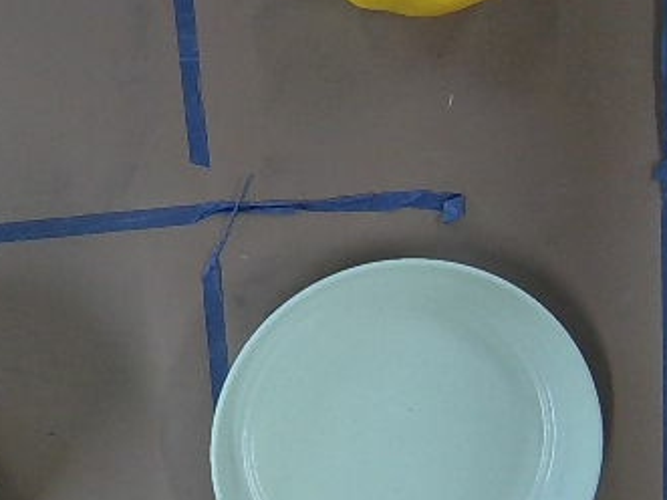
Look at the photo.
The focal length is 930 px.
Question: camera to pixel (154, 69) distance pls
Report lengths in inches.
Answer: 18.4

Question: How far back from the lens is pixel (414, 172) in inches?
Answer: 19.2

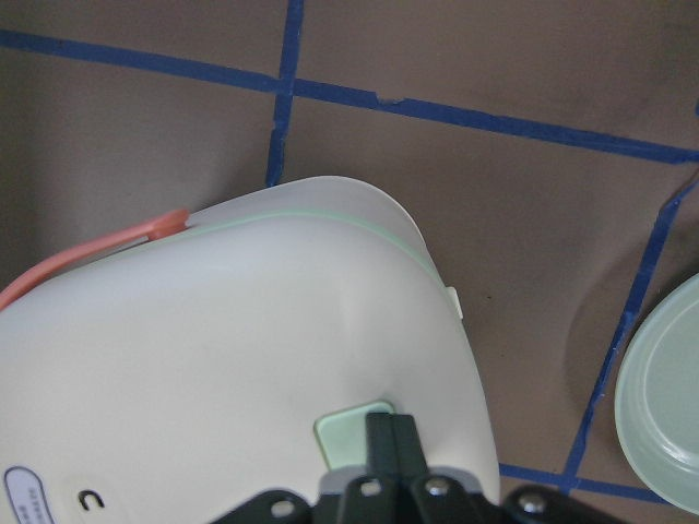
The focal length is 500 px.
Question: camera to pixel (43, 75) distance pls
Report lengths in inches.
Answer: 12.1

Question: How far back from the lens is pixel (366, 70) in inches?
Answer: 11.7

